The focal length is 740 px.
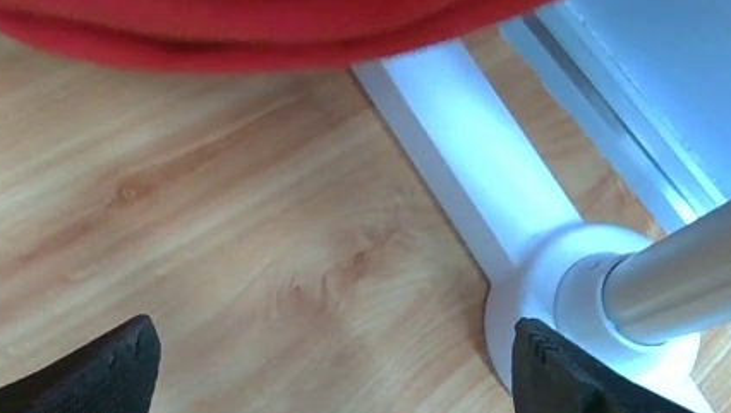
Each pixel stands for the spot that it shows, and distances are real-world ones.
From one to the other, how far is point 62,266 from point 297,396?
7.4cm

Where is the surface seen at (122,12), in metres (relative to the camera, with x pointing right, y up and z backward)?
(-0.050, 0.040, -0.154)

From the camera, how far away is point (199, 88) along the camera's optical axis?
233mm

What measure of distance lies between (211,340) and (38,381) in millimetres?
99

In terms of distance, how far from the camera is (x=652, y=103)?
12.74 inches

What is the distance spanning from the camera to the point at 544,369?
0.399 ft

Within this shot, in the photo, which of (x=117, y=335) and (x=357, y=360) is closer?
(x=117, y=335)

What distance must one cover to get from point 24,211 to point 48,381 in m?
0.112

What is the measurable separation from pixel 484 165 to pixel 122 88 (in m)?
0.113

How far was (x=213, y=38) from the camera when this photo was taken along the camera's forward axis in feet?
0.494

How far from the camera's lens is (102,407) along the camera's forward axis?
0.115 metres

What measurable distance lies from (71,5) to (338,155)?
98mm

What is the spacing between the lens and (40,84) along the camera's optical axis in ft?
0.719

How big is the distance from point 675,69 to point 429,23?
0.223m

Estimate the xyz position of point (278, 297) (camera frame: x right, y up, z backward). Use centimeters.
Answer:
(-2.5, -2.7, -21.4)

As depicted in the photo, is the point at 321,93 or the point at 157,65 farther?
the point at 321,93

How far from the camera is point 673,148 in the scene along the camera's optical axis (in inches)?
12.52

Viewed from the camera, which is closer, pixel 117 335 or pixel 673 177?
pixel 117 335

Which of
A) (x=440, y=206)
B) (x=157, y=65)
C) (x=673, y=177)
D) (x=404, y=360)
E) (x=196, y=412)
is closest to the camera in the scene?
(x=157, y=65)

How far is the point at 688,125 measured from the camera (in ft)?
1.056

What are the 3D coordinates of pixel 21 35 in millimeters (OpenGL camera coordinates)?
(-90, 45, -194)

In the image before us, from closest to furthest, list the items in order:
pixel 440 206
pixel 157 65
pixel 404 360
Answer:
1. pixel 157 65
2. pixel 404 360
3. pixel 440 206

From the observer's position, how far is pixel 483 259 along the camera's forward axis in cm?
23.1
